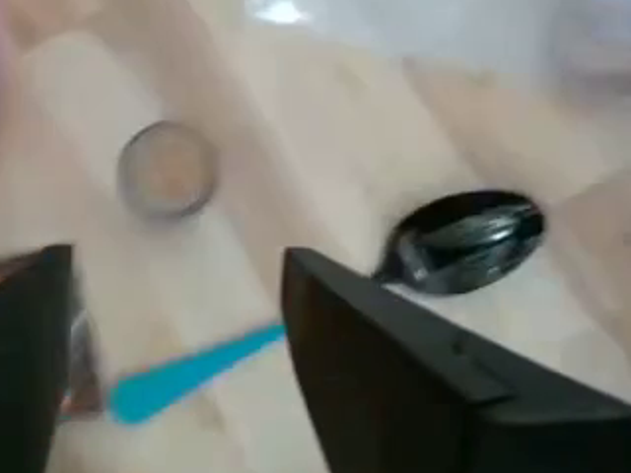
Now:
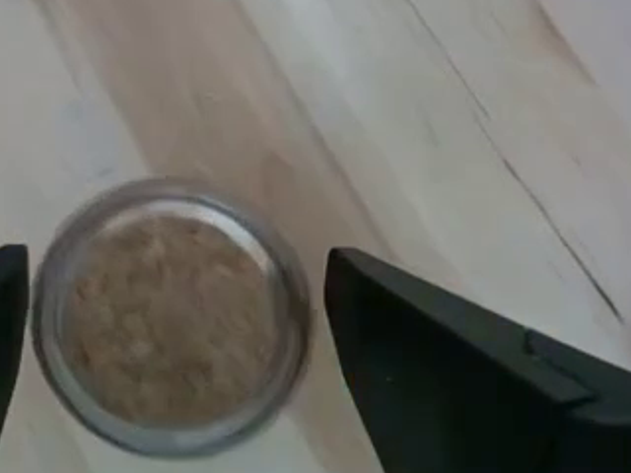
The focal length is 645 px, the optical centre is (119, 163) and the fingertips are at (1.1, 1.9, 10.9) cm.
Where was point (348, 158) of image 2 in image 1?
[258, 131]
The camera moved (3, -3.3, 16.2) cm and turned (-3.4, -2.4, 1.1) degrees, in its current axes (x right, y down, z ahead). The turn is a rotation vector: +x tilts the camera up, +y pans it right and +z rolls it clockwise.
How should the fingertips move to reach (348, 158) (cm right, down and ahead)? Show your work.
Same point in image 1: (258, 131)
Lens distortion: small
Without the rotation = (258, 131) rotated by (3.4, 2.4, -1.1) degrees = (286, 89)
Shift in y = 89 - 158 = -69 px
Pixels from centre = 89 - 163 = -74 px
Depth = (focal length × move down - pixels from centre × move ahead) / shift = (645 × (-3.3) - (-74) × 16.2) / (-69) = (-2128.5 - (-1198.8)) / (-69) = -929.7 / (-69) = 13.5 cm
Right of the camera = (x - centre x) × depth / focal length = (348 - 119) × 13.5 / 645 = 4.8 cm
Down from the camera = (y - centre y) × depth / focal length = (158 - 163) × 13.5 / 645 = -0.1 cm
Offset = (right, down, depth) - fingertips = (4.8, -0.1, 13.5) - (1.1, 1.9, 10.9) = (3.7, -2.0, 2.6) cm
Would the fingertips close on that exact spot? no
